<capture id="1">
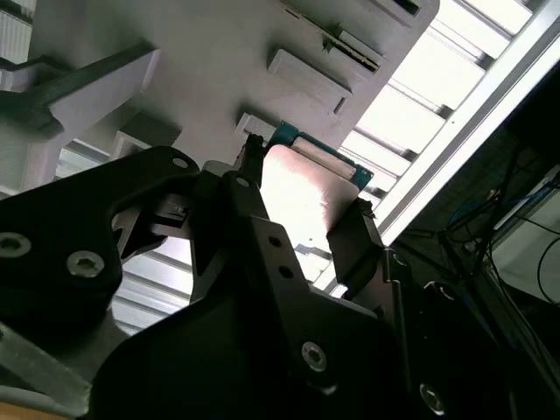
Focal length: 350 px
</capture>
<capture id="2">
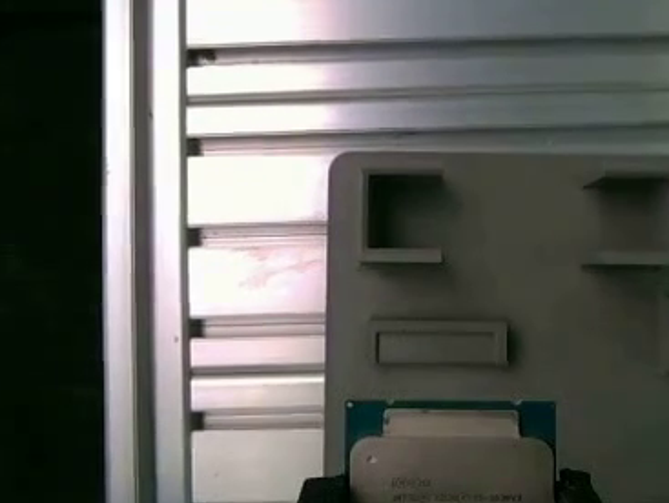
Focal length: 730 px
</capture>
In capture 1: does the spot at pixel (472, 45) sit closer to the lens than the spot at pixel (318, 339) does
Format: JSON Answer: {"result": false}
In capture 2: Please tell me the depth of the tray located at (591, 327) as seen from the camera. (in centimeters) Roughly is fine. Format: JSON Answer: {"result_cm": 30}
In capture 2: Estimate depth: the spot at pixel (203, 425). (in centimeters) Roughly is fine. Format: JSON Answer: {"result_cm": 32}
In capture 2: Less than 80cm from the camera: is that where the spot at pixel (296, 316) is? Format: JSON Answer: {"result": true}
